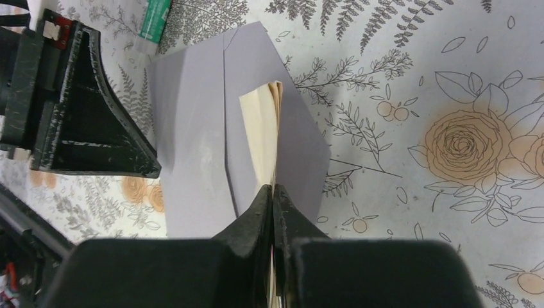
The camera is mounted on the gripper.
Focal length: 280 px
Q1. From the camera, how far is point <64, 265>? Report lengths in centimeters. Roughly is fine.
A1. Approx. 3 cm.

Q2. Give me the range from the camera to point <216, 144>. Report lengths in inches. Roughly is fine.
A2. Approx. 9 in.

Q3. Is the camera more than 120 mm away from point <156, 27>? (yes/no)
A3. Yes.

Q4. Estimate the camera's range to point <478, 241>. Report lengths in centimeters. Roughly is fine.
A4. Approx. 15 cm.

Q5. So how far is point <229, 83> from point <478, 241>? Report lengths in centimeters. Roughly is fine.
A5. Approx. 20 cm.

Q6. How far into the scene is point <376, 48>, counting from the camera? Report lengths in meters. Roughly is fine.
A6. Approx. 0.17 m.

